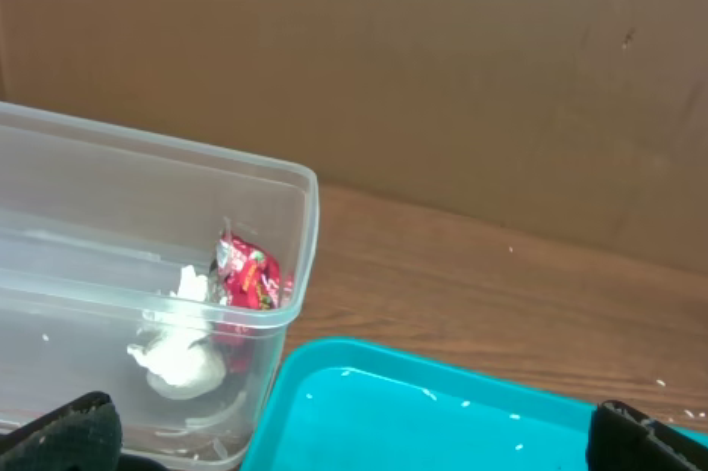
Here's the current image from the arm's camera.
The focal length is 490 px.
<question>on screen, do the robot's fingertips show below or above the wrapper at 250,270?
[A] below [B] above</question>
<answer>[A] below</answer>
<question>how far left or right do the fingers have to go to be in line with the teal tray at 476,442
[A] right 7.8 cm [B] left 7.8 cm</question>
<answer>[A] right 7.8 cm</answer>
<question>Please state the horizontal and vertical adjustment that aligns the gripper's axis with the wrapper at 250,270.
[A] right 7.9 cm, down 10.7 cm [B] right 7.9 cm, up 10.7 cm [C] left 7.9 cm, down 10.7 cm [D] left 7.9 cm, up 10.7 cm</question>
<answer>[C] left 7.9 cm, down 10.7 cm</answer>
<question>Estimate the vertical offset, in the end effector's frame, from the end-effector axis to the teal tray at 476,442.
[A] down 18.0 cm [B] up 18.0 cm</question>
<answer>[A] down 18.0 cm</answer>
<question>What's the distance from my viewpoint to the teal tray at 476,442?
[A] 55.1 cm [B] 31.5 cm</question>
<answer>[B] 31.5 cm</answer>
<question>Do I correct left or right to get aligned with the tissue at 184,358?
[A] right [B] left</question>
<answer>[B] left</answer>
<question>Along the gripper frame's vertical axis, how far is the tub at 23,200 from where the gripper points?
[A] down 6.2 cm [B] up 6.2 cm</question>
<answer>[A] down 6.2 cm</answer>
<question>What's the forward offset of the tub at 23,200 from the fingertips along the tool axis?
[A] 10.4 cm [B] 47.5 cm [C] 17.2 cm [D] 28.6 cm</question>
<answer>[D] 28.6 cm</answer>
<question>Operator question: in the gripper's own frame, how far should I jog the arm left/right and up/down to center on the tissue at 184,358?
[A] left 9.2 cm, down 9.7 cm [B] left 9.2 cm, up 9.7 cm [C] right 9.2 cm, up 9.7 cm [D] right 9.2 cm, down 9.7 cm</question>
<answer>[A] left 9.2 cm, down 9.7 cm</answer>
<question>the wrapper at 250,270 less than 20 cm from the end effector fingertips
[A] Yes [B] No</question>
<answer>[B] No</answer>
